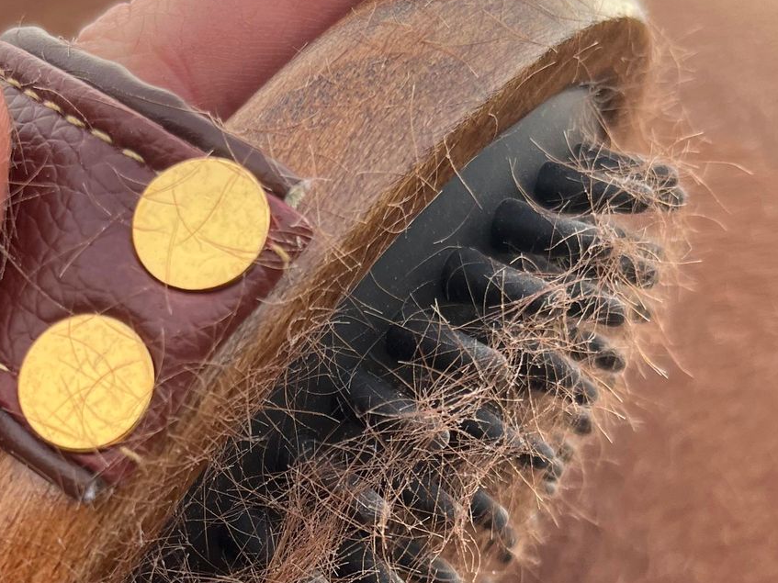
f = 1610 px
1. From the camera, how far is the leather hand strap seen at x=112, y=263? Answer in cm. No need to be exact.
16 centimeters
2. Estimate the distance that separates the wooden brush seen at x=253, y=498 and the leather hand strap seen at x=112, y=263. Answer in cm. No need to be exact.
3 centimeters
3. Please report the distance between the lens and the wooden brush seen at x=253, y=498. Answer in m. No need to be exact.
0.17 meters
